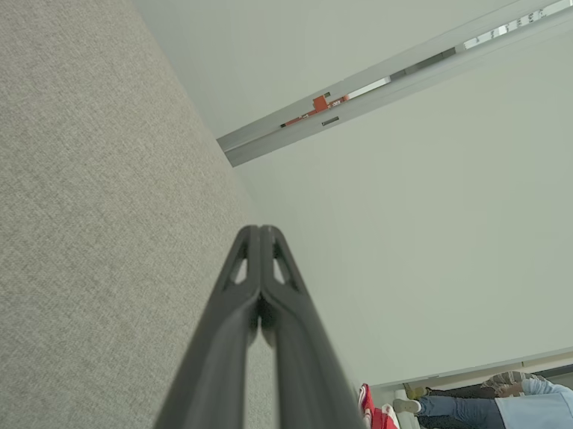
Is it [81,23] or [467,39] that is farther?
[467,39]

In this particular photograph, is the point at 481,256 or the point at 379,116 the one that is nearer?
the point at 379,116

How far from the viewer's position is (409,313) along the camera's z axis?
1058 millimetres

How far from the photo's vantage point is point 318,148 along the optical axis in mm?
792

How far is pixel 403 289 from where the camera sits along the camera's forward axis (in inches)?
39.66

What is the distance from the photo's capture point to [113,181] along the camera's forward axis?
236mm

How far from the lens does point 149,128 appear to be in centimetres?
30.1

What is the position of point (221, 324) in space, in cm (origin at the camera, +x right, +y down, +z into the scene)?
(-1.2, 2.1, 6.9)

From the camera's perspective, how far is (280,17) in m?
0.654

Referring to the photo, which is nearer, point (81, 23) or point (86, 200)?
point (86, 200)

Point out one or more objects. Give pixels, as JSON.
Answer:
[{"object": "person", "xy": [517, 421]}]

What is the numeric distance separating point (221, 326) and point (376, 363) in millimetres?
1248

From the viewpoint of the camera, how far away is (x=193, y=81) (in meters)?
0.716

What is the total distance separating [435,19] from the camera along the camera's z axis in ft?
2.150

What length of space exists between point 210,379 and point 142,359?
17.9 centimetres

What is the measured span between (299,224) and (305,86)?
32.9 centimetres

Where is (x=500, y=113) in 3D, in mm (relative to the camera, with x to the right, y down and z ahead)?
(413, -198, 747)

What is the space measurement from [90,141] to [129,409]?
0.168 metres
